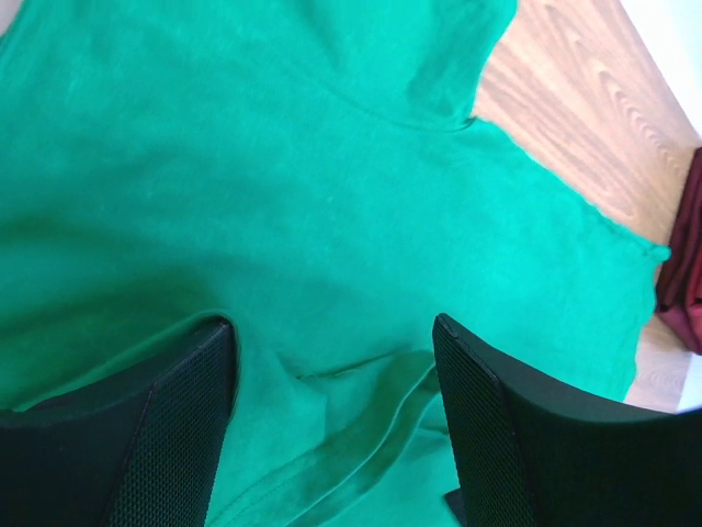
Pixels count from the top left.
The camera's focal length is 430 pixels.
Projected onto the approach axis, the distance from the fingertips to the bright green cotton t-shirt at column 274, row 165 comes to 2.9in.
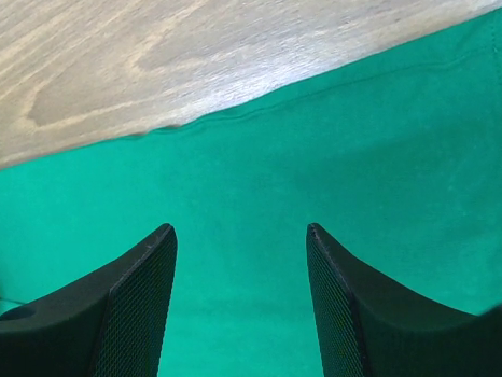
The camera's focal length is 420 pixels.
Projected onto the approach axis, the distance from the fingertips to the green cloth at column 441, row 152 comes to 1.8in.
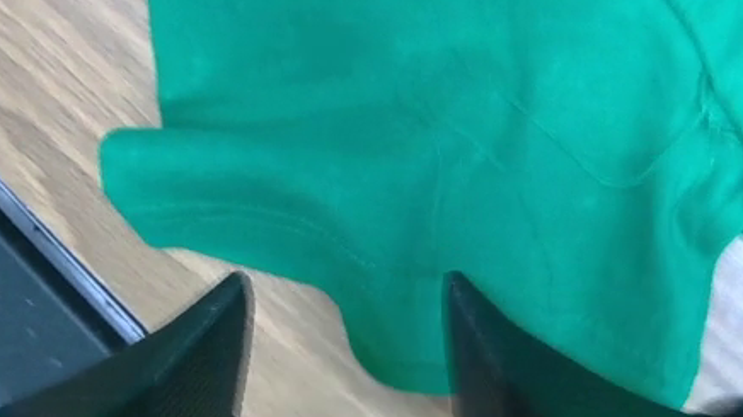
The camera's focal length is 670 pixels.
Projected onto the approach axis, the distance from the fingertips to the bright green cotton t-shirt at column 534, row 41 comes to 2.0in.
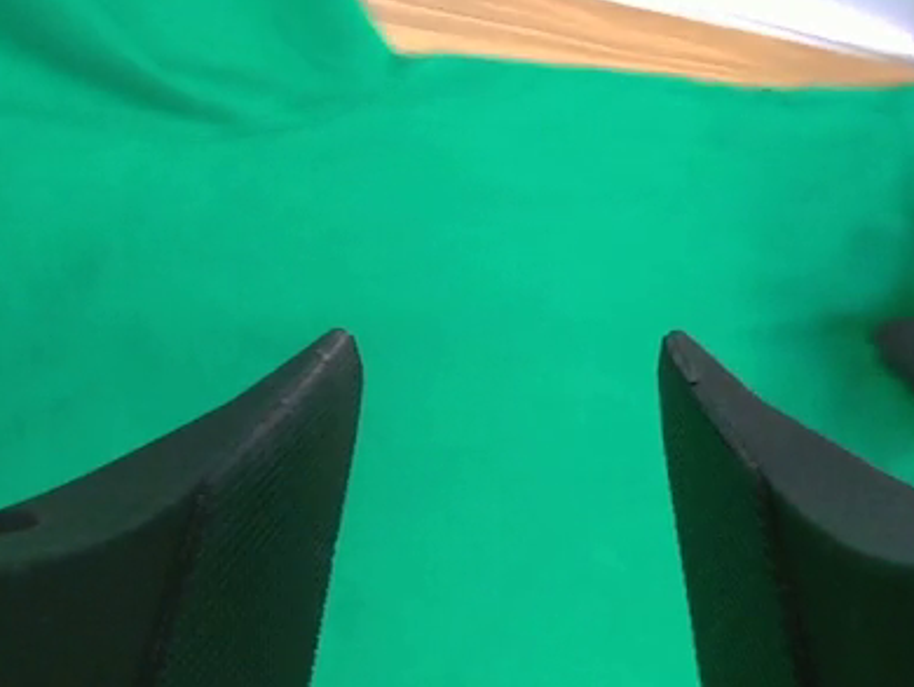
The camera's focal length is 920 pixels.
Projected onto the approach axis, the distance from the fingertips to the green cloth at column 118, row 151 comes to 4.9in.
